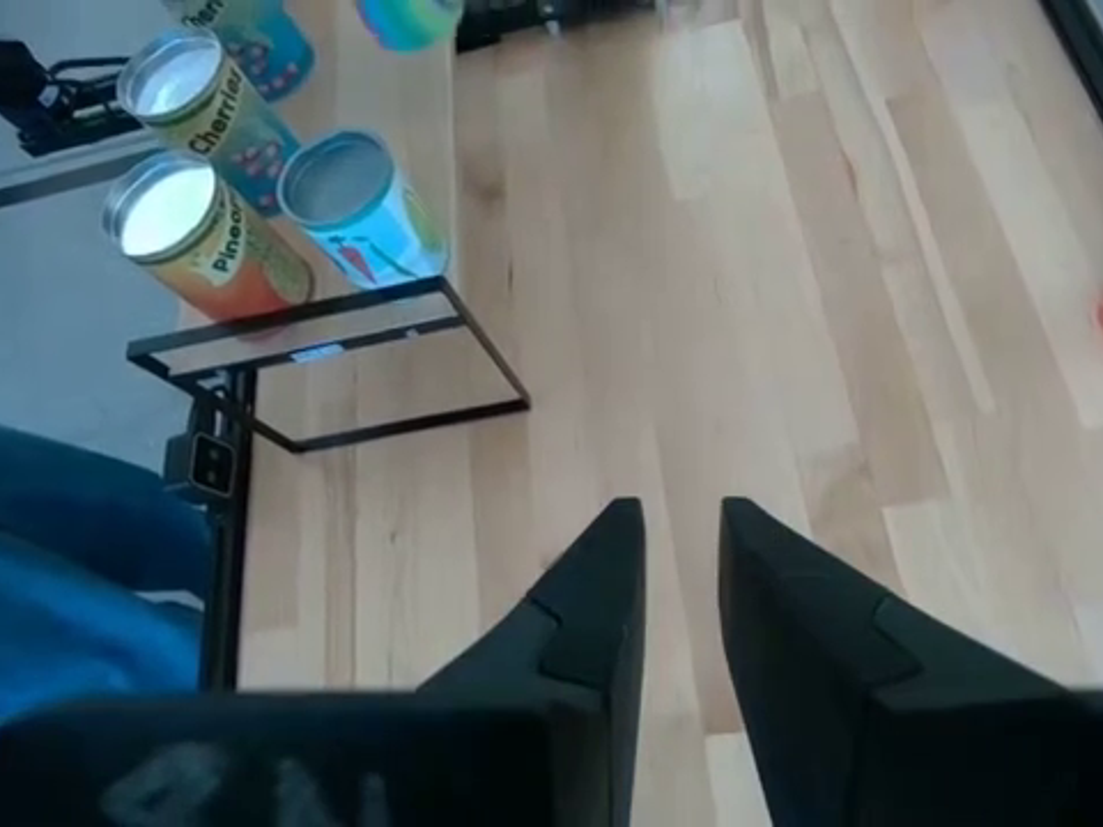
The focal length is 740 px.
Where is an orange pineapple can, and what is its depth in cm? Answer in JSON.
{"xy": [182, 226], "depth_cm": 38.2}
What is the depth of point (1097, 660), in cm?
43.7
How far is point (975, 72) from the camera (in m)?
0.612
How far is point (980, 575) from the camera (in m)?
0.468
